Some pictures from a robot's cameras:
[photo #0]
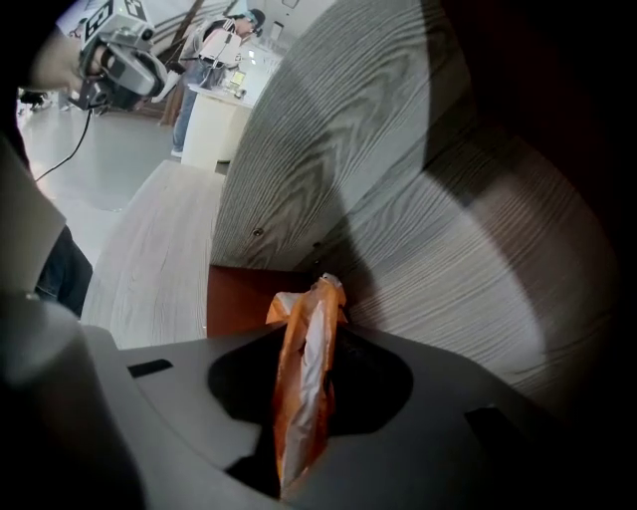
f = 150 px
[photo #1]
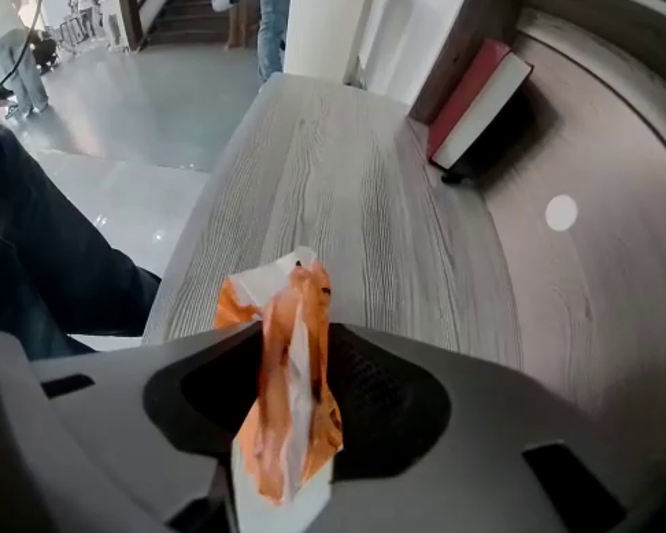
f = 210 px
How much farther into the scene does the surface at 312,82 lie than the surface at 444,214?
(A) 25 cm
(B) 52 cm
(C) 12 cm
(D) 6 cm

D

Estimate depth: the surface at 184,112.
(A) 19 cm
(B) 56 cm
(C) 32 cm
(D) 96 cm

D

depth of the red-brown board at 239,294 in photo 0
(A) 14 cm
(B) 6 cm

A

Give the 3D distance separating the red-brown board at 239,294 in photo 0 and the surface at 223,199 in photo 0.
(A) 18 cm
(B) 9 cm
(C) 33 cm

B

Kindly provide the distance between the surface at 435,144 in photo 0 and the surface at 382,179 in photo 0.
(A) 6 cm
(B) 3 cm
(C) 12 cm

A

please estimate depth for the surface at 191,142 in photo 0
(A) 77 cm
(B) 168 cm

A

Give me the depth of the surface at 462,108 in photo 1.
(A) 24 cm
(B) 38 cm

A

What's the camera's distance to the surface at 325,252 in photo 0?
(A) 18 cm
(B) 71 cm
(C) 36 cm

A

